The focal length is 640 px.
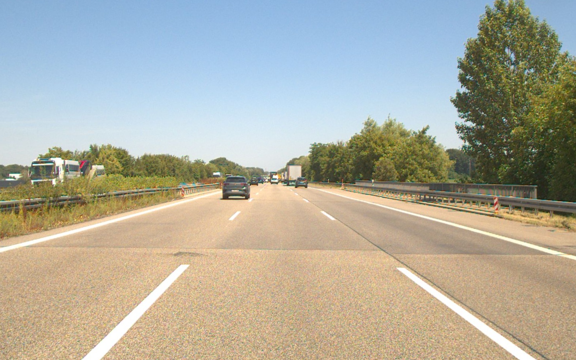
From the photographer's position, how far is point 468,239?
16.5 metres

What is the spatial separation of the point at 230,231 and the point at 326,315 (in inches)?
452

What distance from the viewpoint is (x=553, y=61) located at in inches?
1288

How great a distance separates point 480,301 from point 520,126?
27.7 m

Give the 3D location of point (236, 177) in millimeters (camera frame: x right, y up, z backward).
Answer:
(-3358, 141, -42267)

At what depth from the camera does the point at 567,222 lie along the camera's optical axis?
2072cm

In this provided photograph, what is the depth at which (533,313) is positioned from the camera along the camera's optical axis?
751 centimetres

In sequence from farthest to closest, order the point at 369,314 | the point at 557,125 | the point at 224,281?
the point at 557,125, the point at 224,281, the point at 369,314

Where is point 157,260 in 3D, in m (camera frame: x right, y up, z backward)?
(-2.38, -1.41, -11.77)

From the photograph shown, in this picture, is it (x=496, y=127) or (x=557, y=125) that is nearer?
(x=557, y=125)

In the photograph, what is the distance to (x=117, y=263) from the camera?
11451mm

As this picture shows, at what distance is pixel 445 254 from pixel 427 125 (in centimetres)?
6711

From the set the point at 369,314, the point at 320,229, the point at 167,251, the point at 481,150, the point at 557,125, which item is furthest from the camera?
the point at 481,150

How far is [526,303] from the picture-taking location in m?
8.09

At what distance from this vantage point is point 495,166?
37.2 meters

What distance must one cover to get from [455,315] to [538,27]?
32.3 meters

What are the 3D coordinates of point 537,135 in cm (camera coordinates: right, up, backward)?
(1209, 206, -3106)

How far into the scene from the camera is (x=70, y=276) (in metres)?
9.88

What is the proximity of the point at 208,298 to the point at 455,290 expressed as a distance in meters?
3.50

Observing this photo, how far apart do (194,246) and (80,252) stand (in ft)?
8.37

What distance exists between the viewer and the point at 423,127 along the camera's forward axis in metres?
78.7

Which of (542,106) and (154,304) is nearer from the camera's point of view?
(154,304)

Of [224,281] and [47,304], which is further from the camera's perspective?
[224,281]
